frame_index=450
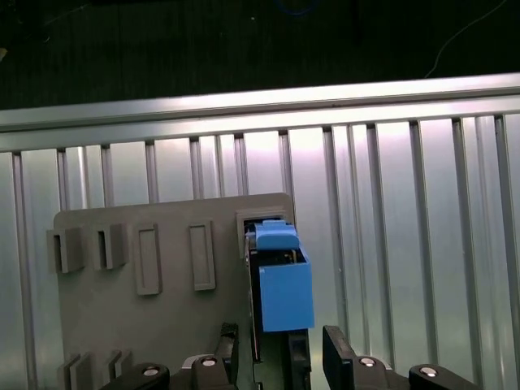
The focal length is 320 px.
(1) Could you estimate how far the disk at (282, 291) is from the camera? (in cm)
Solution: about 12.6 cm
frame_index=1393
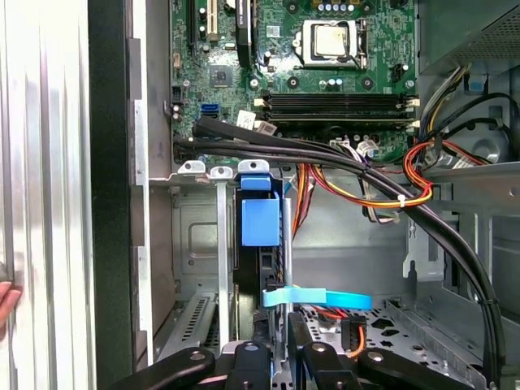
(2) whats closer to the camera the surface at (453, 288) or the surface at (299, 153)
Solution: the surface at (299, 153)
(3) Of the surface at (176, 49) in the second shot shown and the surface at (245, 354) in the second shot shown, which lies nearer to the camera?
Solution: the surface at (245, 354) in the second shot shown
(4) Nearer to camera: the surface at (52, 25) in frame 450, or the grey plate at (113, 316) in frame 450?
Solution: the grey plate at (113, 316) in frame 450
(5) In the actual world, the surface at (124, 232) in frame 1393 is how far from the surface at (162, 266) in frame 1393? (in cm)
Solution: about 13.0 cm
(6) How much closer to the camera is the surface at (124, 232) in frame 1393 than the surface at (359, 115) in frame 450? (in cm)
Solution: 12.7 cm
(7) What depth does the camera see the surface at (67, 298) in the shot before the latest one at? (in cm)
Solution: about 27.4 cm
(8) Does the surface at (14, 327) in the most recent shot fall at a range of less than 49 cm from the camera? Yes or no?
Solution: yes
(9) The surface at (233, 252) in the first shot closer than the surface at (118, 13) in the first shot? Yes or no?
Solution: yes
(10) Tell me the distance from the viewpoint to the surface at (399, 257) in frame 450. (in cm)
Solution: about 28.8 cm
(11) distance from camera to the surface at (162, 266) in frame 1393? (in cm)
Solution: about 28.1 cm
